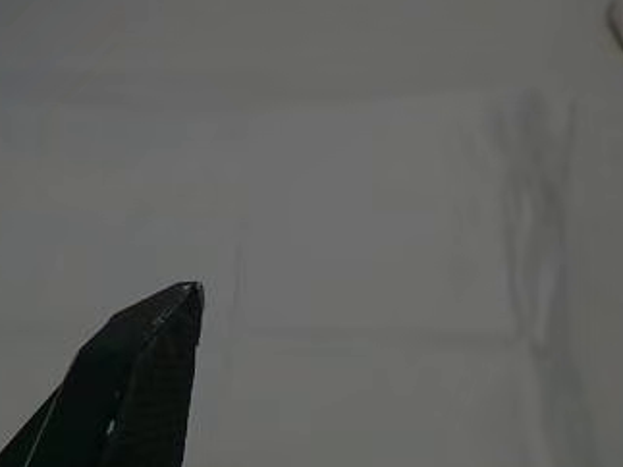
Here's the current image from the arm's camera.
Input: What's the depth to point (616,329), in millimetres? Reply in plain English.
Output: Approximately 443 millimetres.
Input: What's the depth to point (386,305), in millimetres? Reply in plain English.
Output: Approximately 319 millimetres.
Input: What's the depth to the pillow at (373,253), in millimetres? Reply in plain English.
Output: Approximately 338 millimetres.
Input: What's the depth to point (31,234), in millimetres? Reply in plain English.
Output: Approximately 349 millimetres.
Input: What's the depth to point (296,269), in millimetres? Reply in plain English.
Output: Approximately 332 millimetres.
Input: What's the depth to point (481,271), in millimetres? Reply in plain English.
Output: Approximately 334 millimetres.
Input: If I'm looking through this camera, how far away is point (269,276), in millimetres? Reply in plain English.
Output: 329 millimetres or so.
